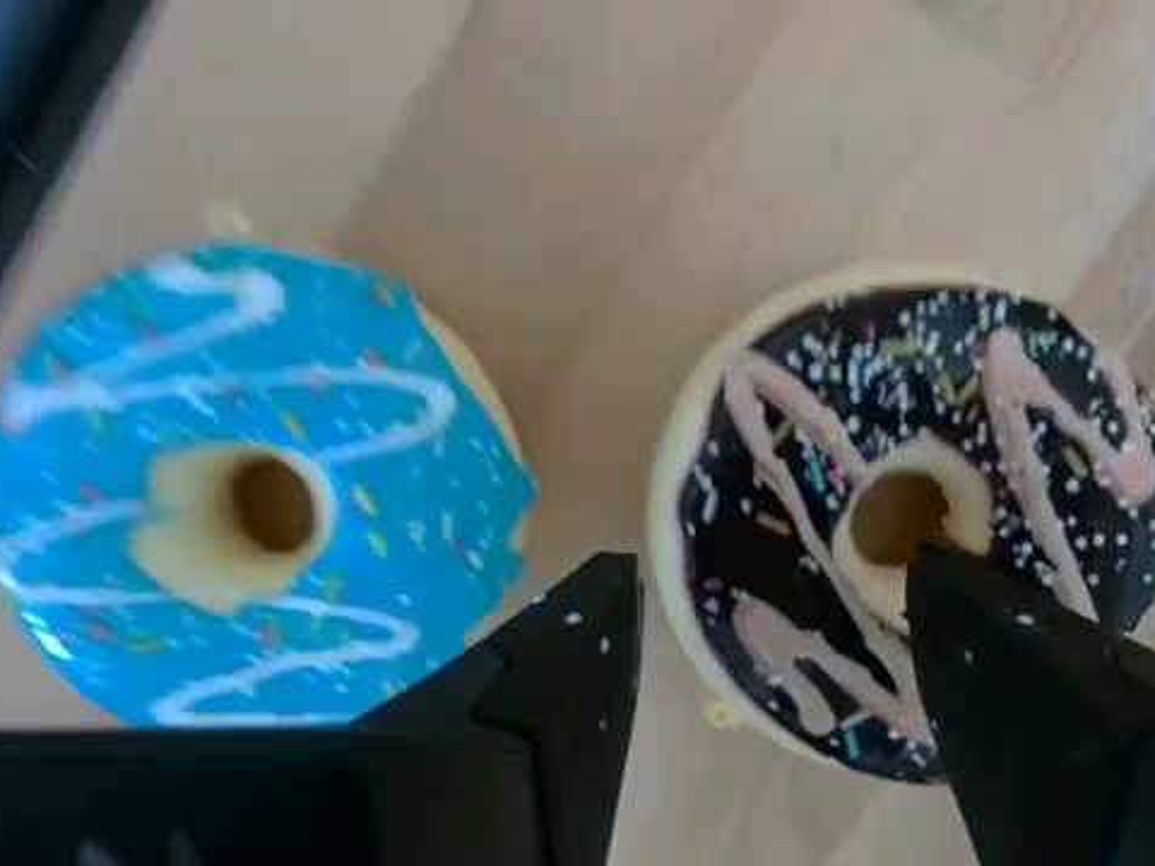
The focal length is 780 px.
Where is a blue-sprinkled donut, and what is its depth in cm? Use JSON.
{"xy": [244, 345], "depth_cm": 11.1}
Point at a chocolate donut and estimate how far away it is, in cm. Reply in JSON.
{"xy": [913, 381], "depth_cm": 11.4}
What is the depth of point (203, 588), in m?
0.12
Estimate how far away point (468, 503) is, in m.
0.12
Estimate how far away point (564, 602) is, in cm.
8.4
